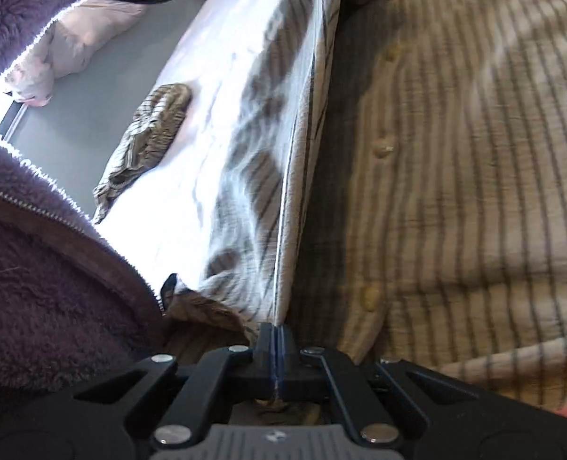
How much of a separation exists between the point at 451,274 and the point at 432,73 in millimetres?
147

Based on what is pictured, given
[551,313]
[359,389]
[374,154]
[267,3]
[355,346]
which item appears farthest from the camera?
[267,3]

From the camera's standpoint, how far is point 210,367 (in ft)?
0.271

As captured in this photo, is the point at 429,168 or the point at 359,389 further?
the point at 429,168

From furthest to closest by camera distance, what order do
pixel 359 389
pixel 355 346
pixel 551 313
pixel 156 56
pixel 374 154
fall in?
pixel 156 56 > pixel 374 154 > pixel 355 346 > pixel 551 313 > pixel 359 389

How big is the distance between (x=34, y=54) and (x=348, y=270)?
5.273 ft

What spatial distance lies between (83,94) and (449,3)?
1736 mm

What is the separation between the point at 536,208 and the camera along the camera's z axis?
0.446 feet

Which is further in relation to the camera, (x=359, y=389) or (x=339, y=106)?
(x=339, y=106)

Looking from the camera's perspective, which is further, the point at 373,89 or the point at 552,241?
the point at 373,89

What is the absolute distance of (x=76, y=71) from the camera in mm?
1372

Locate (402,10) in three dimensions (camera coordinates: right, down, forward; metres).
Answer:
(0.109, -0.202, 0.265)

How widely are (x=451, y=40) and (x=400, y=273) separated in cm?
17.7

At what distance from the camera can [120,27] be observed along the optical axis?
148.5cm

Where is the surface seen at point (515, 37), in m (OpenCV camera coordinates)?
(0.152, -0.128, 0.168)

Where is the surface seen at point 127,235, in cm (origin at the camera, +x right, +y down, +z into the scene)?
(-25.6, 0.7, 54.3)

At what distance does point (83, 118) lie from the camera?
146.9cm

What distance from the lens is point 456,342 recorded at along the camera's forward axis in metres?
0.145

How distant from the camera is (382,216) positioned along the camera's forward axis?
0.664 feet

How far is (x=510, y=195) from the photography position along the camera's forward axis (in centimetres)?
14.9

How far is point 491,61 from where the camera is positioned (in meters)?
0.177

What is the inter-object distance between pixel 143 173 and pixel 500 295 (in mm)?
607

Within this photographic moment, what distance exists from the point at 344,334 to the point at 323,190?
4.07 inches
